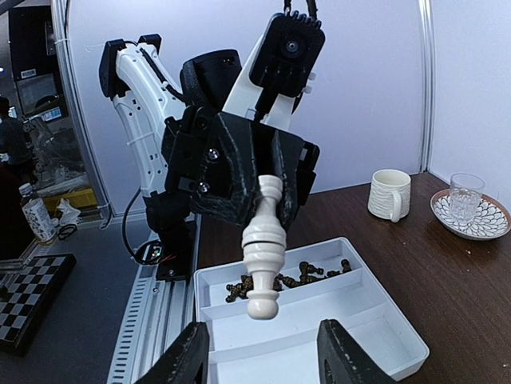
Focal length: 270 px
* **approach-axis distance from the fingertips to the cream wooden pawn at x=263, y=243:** 19mm
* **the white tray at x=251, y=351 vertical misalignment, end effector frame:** down by 232mm
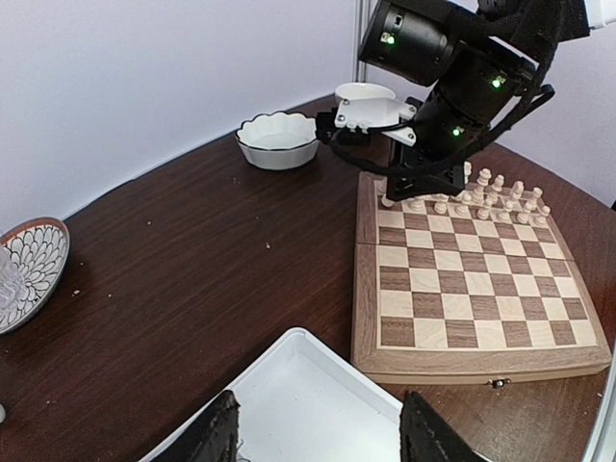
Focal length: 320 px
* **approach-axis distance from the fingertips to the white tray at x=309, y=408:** 101mm
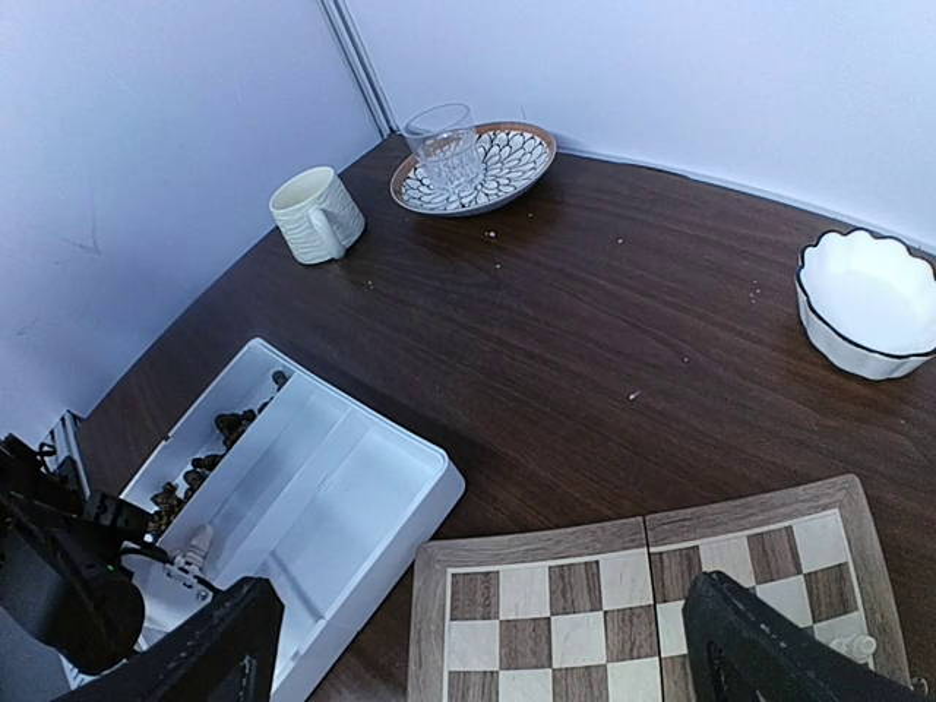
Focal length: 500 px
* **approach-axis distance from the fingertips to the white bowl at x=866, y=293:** 257mm
